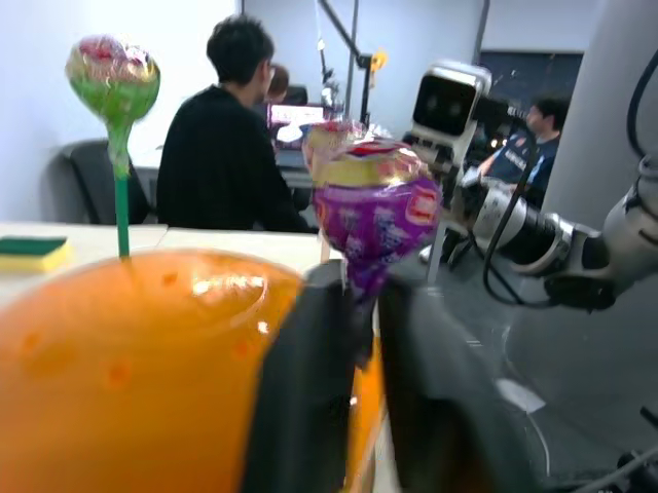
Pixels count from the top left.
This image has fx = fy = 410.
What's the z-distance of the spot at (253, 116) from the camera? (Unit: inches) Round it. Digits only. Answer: 41
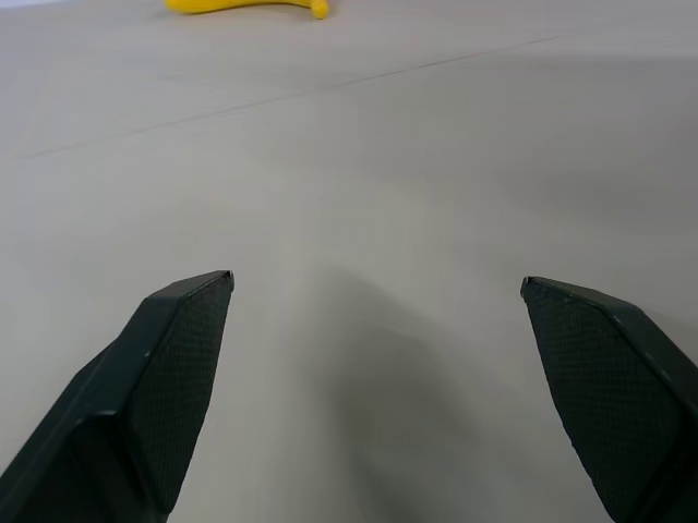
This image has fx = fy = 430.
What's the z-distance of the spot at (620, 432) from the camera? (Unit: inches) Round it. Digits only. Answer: 3
